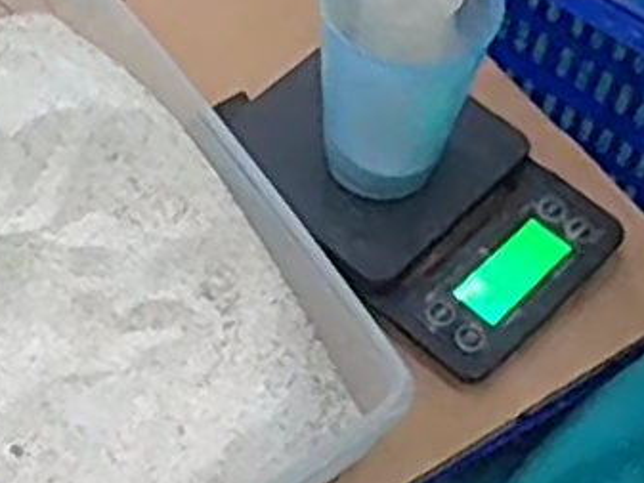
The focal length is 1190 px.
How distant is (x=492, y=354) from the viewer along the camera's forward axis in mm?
589

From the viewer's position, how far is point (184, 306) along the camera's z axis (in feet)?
1.92

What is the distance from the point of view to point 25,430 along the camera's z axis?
20.66 inches

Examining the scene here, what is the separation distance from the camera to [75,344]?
1.877 feet

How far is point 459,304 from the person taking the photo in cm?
59.6

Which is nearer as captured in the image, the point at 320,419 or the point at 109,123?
the point at 320,419

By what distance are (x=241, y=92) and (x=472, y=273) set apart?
177 mm

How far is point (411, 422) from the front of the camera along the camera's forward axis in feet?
1.89

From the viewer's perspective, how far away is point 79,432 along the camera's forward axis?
21.04 inches

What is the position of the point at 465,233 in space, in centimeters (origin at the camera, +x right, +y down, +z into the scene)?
(7.4, -0.4, 62.2)

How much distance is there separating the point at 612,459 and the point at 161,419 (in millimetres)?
226

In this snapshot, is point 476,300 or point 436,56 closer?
point 436,56

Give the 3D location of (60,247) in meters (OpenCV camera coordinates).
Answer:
(-0.133, 0.003, 0.597)

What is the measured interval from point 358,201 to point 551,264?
0.10 metres

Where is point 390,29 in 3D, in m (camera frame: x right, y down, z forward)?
(0.030, -0.094, 0.540)

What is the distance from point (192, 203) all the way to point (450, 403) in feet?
0.53

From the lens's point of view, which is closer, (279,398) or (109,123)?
(279,398)

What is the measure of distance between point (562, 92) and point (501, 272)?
26.2 cm

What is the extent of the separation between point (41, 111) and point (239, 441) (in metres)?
0.21

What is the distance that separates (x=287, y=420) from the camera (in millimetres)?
547

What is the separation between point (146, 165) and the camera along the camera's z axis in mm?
610
